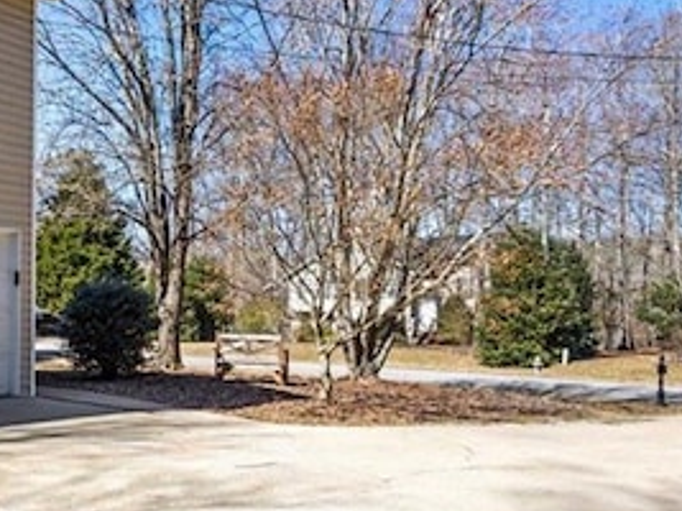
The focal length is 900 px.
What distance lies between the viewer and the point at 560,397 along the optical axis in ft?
50.6

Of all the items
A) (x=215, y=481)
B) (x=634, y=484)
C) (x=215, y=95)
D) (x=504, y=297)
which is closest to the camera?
(x=215, y=481)

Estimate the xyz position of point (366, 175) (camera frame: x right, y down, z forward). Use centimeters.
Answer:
(27, -100, 1147)

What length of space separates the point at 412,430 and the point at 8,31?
653 centimetres

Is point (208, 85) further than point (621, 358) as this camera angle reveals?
No

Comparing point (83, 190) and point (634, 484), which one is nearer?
point (634, 484)

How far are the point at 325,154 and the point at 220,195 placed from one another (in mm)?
2454

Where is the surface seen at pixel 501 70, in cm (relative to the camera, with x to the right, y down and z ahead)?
(218, -259, 1332)

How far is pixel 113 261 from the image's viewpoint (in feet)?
80.7

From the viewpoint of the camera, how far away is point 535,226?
2113 cm

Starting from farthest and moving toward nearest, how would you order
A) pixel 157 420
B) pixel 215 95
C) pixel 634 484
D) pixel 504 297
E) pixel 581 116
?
pixel 504 297
pixel 215 95
pixel 581 116
pixel 157 420
pixel 634 484

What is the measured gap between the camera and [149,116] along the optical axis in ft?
51.3

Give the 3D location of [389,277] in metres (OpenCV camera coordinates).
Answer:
(0.61, 0.31, 12.56)

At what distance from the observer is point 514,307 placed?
2288 cm

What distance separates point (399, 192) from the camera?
11.4m

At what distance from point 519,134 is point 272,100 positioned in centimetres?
281

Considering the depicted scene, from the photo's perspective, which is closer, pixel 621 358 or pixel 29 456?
pixel 29 456

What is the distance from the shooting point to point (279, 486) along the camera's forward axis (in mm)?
6053

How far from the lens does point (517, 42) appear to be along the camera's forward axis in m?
13.2

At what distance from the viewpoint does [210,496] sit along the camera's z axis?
5.55 meters

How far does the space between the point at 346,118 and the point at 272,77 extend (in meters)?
1.01

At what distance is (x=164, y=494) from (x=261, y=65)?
854cm

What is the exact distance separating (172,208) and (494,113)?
6.06m
